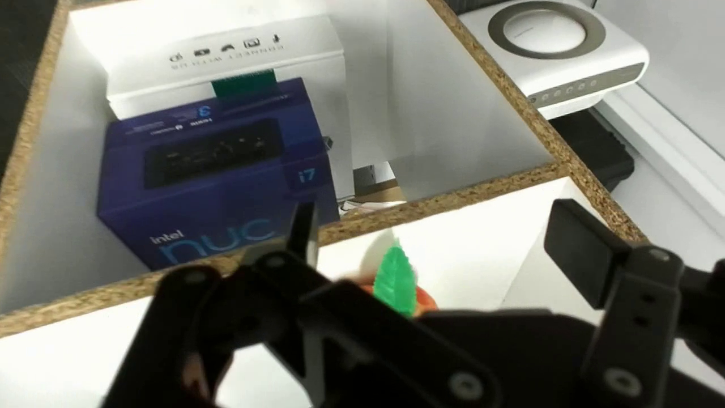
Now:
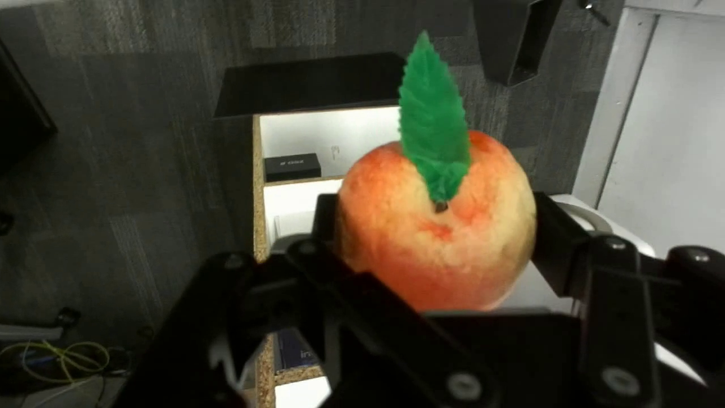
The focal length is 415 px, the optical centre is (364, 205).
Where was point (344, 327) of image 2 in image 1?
on the gripper
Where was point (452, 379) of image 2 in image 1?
on the gripper
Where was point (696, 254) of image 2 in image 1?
on the gripper
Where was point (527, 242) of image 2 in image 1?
moved
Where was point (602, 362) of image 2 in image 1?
on the gripper
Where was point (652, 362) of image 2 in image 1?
on the gripper
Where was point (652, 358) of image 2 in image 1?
on the gripper
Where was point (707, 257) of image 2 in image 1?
on the gripper
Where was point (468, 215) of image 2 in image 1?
out of view
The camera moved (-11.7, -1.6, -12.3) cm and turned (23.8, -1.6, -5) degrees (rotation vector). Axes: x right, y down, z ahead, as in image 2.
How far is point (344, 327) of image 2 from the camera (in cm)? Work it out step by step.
In image 1: it moves with the camera, so can't triangulate
Depth: about 9.2 cm
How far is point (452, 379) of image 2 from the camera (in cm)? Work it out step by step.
In image 1: it moves with the camera, so can't triangulate
Depth: about 6.7 cm
